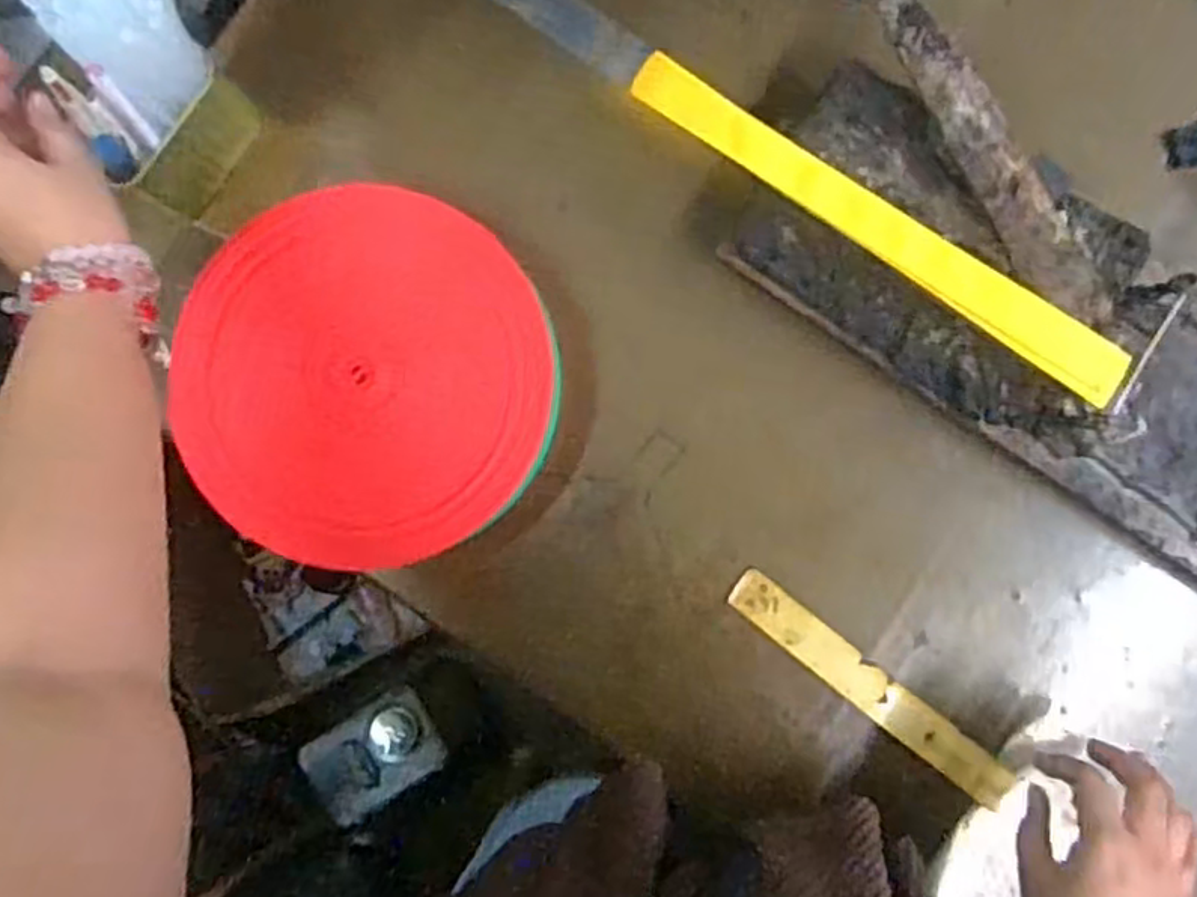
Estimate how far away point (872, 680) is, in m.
0.60
